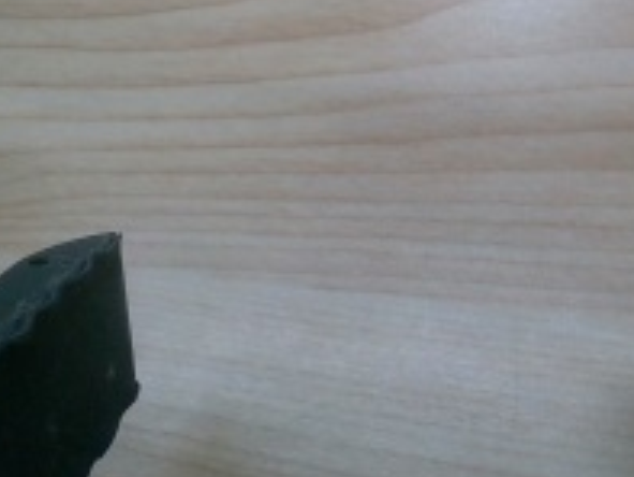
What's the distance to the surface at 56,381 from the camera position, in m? 0.074
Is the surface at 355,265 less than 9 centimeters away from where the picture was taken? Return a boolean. false
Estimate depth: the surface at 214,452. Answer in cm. 11.4
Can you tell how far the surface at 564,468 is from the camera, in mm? 106
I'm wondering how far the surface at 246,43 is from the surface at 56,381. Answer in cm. 10.0
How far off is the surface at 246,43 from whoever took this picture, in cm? 15.5
